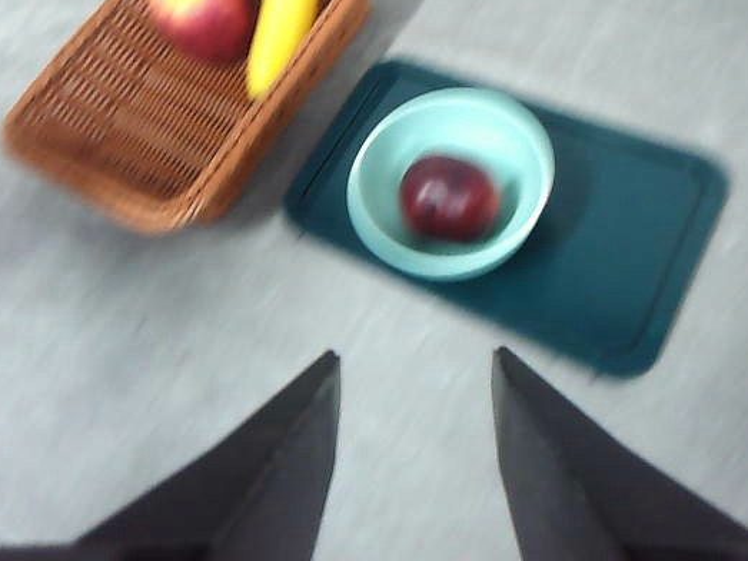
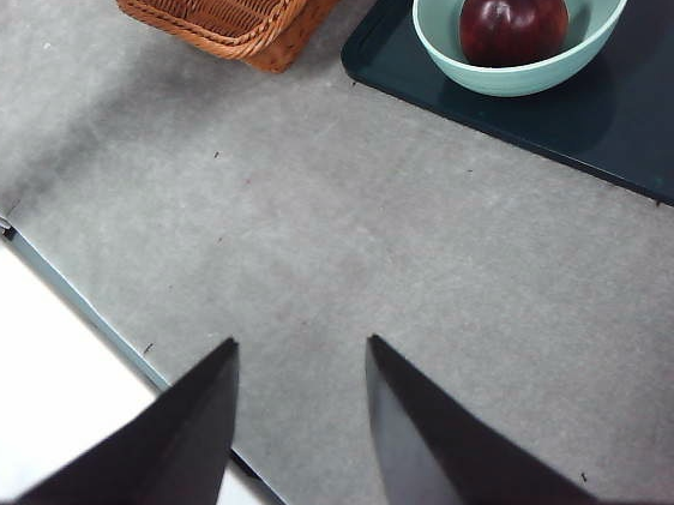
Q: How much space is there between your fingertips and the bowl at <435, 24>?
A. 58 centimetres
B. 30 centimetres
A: B. 30 centimetres
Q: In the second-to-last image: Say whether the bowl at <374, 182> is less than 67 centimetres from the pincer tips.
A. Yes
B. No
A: A. Yes
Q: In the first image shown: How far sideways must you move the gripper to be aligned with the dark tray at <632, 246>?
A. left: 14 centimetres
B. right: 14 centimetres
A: B. right: 14 centimetres
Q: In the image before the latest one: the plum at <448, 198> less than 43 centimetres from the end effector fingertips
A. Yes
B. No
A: A. Yes
